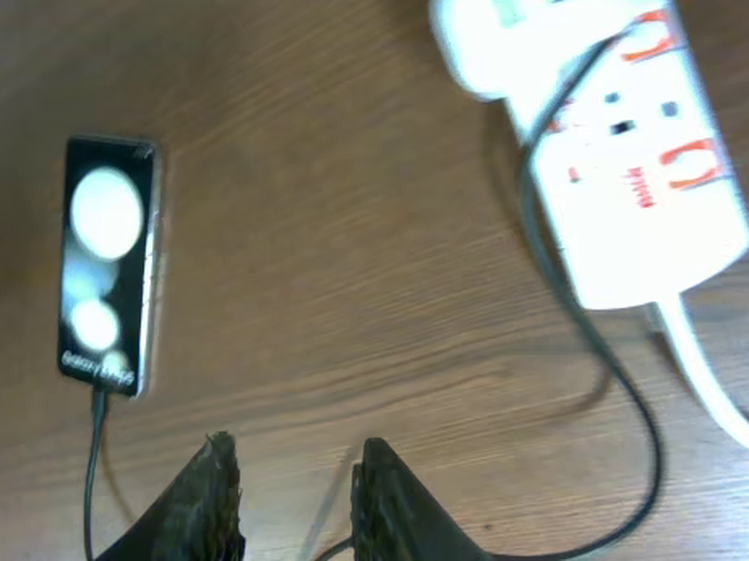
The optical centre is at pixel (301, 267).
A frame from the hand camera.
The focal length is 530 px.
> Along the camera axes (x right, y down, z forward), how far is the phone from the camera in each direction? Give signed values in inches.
-4.6, -2.4, 12.8
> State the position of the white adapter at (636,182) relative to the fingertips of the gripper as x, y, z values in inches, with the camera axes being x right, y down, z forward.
5.4, -2.7, 4.7
